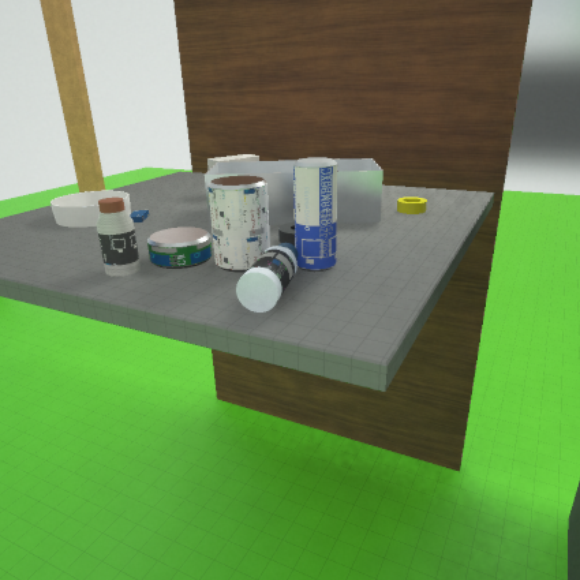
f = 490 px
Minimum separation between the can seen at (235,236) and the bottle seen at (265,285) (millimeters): 16
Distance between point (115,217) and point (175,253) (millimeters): 84
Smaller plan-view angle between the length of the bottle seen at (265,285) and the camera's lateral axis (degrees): 76
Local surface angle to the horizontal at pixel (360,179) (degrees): 90
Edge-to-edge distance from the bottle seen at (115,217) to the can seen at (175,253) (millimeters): 15
